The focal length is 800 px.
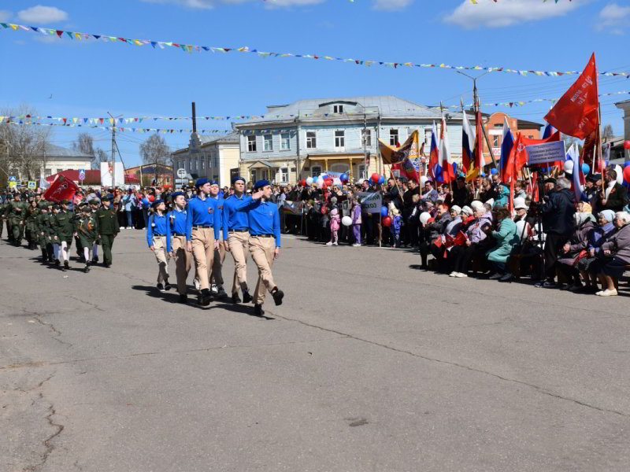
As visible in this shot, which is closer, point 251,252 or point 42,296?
point 251,252

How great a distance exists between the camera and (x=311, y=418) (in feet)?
19.4

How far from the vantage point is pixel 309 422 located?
5801 millimetres

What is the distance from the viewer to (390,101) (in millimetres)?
76188

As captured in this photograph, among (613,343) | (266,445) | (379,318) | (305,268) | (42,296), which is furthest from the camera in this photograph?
(305,268)

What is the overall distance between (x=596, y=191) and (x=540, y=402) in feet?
32.1

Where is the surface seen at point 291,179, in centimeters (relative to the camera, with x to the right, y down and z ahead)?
(-218, -528, 7512)

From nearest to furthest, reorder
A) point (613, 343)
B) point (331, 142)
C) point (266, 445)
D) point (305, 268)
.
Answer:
1. point (266, 445)
2. point (613, 343)
3. point (305, 268)
4. point (331, 142)

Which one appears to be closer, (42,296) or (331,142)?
(42,296)

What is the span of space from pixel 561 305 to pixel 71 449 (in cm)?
781

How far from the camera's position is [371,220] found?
2270 cm

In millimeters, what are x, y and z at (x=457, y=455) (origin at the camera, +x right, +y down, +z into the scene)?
(888, 1375, 5008)

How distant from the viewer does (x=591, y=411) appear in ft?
19.5

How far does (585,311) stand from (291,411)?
19.8ft

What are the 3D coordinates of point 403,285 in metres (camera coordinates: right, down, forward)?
(1.53, 0.86, 13.84)

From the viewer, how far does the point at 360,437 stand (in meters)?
5.42

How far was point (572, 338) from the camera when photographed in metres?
8.80

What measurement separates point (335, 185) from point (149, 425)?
20862 millimetres

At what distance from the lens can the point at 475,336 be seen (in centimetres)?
905

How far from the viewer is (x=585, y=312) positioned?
1060cm

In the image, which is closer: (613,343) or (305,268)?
(613,343)

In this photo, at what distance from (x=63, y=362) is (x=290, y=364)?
236cm

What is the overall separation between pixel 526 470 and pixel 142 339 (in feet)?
18.3
